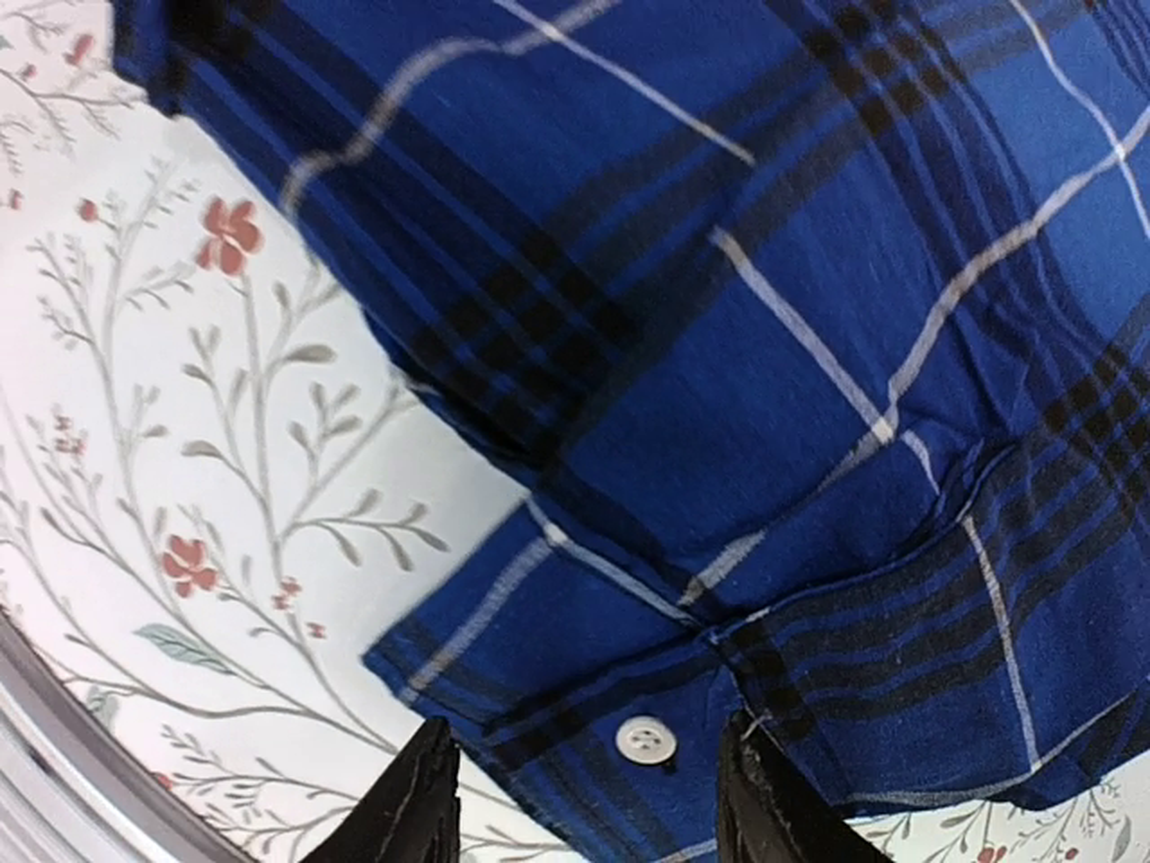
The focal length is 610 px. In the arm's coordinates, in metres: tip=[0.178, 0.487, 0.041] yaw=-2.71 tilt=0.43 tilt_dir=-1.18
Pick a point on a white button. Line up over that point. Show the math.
White button: at (644, 741)
Going straight down, the gripper lands at: (583, 681)
Offset right in the picture ≈ 0.013 m
Offset up in the picture ≈ -0.013 m
Picture right, in the arm's axes = (cos(yaw), sin(yaw)) = (cos(-2.71), sin(-2.71)) = (-0.908, -0.418)
Picture up, in the arm's axes = (-sin(yaw), cos(yaw)) = (0.418, -0.908)
Move = offset right * picture right + offset up * picture up = 0.013 * (-0.908, -0.418) + (-0.013) * (0.418, -0.908) = (-0.017, 0.006) m
Goal = tip + move = (0.178, 0.487) + (-0.017, 0.006) = (0.161, 0.493) m
Distance to move = sqrt((-0.017)^2 + 0.006^2) = 0.018 m
Already lined up (within 0.02 m)? 0.018 < 0.02, so yes
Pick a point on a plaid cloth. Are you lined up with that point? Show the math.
Plaid cloth: at (773, 279)
Going straight down, the gripper lands at: (583, 681)
Offset right in the picture ≈ 0.038 m
Offset up in the picture ≈ 0.080 m
Picture right, in the arm's axes = (cos(yaw), sin(yaw)) = (cos(-2.71), sin(-2.71)) = (-0.908, -0.418)
Picture up, in the arm's axes = (-sin(yaw), cos(yaw)) = (0.418, -0.908)
Move = offset right * picture right + offset up * picture up = 0.038 * (-0.908, -0.418) + 0.080 * (0.418, -0.908) = (-0.001, -0.089) m
Goal = tip + move = (0.178, 0.487) + (-0.001, -0.089) = (0.177, 0.398) m
Distance to move = sqrt((-0.001)^2 + (-0.089)^2) = 0.089 m
Lined up (within 0.02 m)? 0.089 >= 0.02, so no
